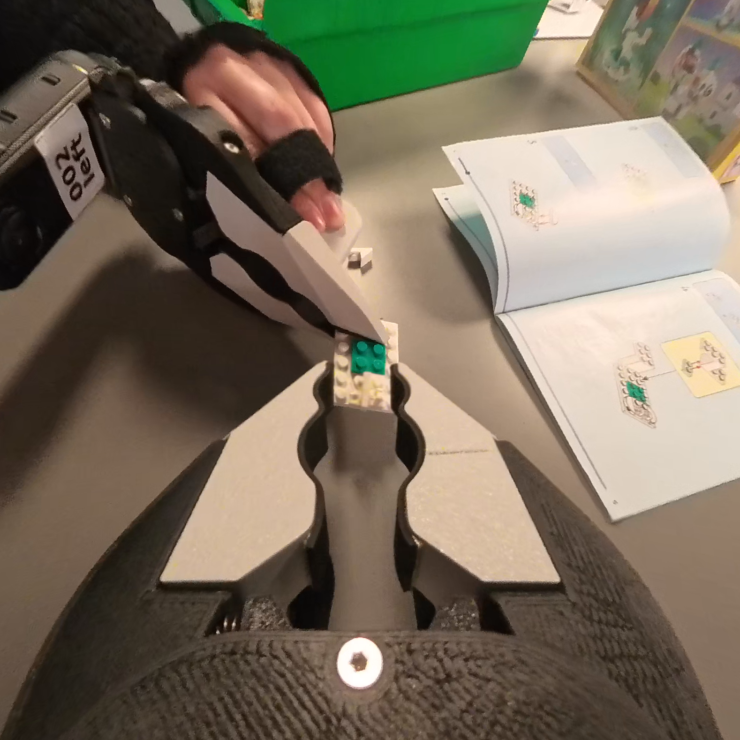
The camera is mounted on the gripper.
Query: Checking: how far is point x=736, y=409 from my camera right now? A rough figure will do. Write numbers in words.
Result: twenty-two centimetres
Query: Find the depth of point x=183, y=215. A rough figure will do. Write numbers in words.
Result: eighteen centimetres
Query: Compared with point x=294, y=390, is point x=290, y=299 farther from the camera? Yes or no?
Result: yes
Query: How long would a straight line from point x=173, y=164 to point x=294, y=390 be? A rough figure will do. Write numbers in words.
Result: twelve centimetres
Query: Estimate how far from the lens point x=0, y=213 is. A rough figure will do. Write numbers in words.
Result: fourteen centimetres
Query: Depth of point x=173, y=164 from the viewer? A rough figure will do. Write numbers in words.
Result: sixteen centimetres
Query: How distant is point x=736, y=409 from point x=183, y=215? A rough figure will do. Write numbers in words.
Result: thirty-one centimetres
